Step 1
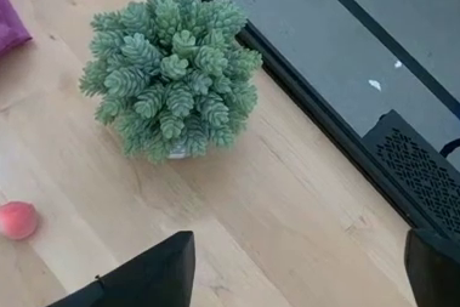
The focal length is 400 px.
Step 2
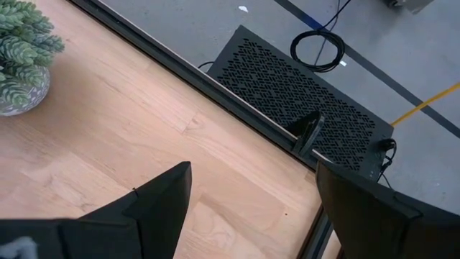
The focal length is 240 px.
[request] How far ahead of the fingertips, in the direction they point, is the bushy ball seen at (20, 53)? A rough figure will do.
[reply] 5 in.
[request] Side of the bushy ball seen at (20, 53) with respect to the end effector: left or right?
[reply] Left, I think.
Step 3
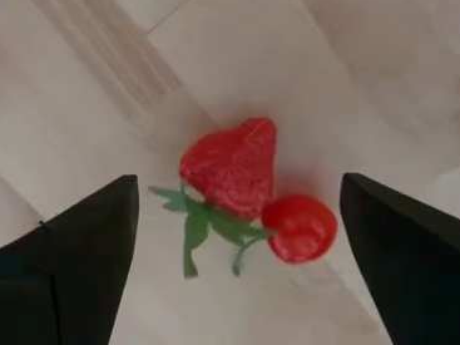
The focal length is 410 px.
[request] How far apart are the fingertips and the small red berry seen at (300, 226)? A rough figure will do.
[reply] I estimate 2 in.
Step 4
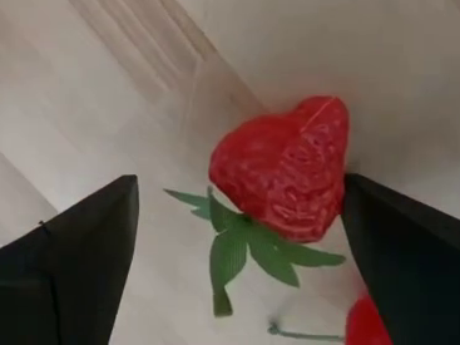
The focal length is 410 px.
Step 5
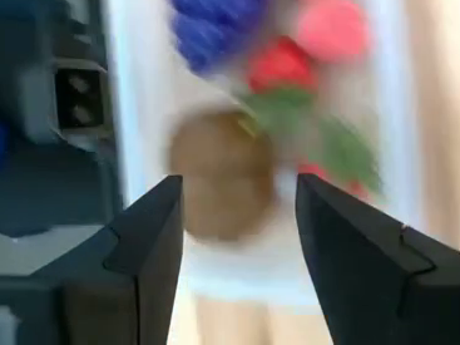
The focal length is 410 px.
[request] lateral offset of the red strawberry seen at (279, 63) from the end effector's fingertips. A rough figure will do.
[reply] 1 in to the right, approximately.
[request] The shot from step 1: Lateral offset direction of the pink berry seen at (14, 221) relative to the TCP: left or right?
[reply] My answer: left.
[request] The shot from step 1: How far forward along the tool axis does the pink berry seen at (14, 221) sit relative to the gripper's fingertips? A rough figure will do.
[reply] Approximately 8 in.
